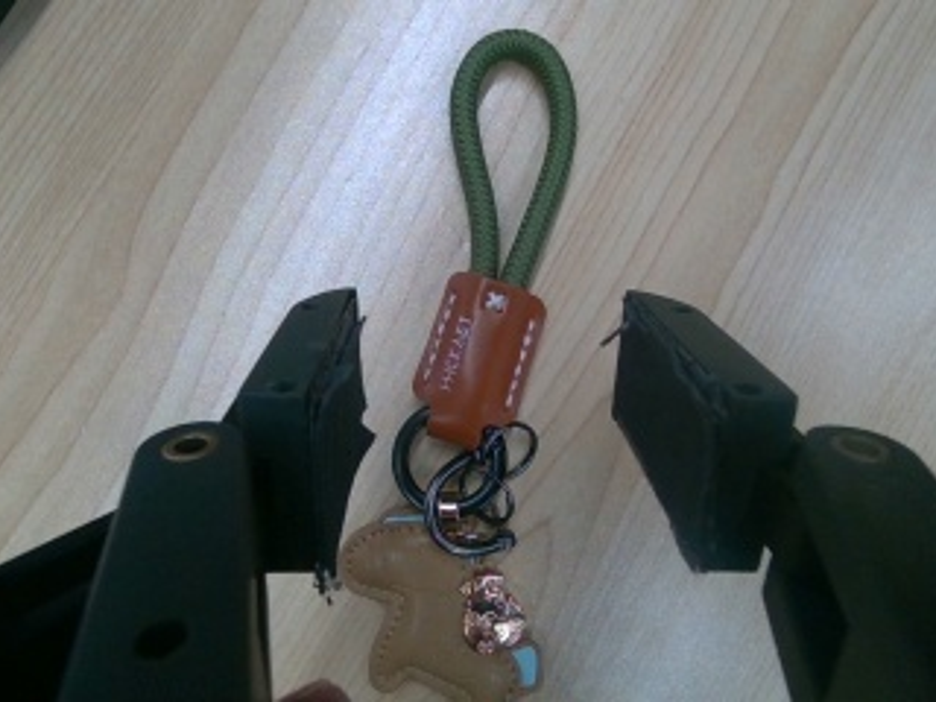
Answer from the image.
With y measured upward from the image's bottom edge, is the y of the keychain greater than the y of the brown leather tag seen at [475, 367]?
no
With image rows numbered from the top starting at zero, is the row number of the brown leather tag seen at [475, 367] larger than that of the keychain?
no
